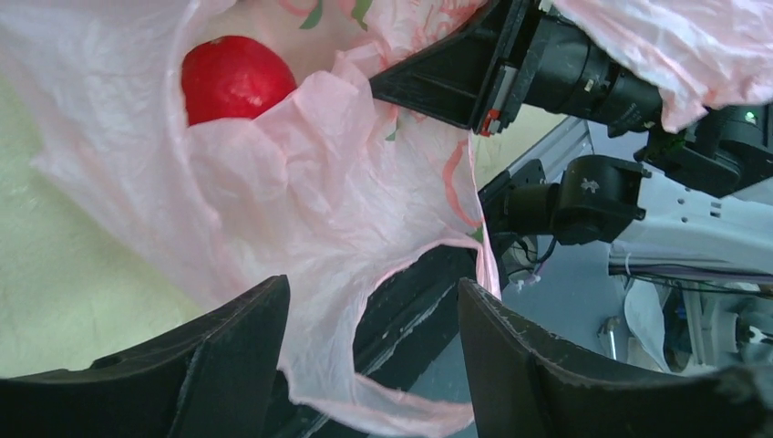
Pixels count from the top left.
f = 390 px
When laying out callouts, which side of the red fruit at column 237, row 81, right or left, is nearer the gripper? -> right
If the red fruit at column 237, row 81 were pushed to the left in the image, would it end up nearer the photo's centre? -> no
